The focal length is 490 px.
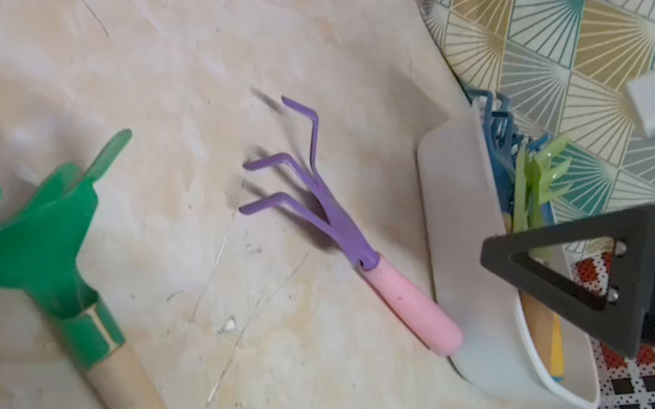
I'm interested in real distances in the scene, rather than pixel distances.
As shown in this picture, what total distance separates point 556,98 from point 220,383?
56.1cm

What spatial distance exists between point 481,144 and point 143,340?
330 millimetres

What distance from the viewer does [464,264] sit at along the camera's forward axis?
1.353ft

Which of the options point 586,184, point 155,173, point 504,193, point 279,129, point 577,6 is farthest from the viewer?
point 586,184

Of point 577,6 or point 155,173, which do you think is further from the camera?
point 577,6

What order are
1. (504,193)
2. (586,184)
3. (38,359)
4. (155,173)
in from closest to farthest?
1. (38,359)
2. (155,173)
3. (504,193)
4. (586,184)

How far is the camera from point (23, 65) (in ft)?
0.60

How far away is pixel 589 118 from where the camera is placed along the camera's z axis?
25.40 inches

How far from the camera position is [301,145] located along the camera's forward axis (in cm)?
34.1

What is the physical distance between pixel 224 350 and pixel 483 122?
32.0 centimetres

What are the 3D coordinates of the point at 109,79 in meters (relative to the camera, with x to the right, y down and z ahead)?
(-0.104, -0.056, 0.219)

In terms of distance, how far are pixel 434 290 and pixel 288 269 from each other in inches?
7.19

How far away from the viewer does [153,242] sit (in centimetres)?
21.2

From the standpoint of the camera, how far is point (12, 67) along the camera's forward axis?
17.9 cm

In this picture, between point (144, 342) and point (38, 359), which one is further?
point (144, 342)

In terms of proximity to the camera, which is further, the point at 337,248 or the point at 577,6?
the point at 577,6

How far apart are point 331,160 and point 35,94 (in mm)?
221

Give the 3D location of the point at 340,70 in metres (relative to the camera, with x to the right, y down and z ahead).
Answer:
(0.007, -0.106, 0.430)

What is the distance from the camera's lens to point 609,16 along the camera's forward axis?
1.971 ft

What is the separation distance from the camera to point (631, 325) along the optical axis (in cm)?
26.2

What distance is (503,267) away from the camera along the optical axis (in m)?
0.30

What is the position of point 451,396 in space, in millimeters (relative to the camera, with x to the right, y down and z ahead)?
(88, 136, 399)

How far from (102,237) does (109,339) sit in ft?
0.16
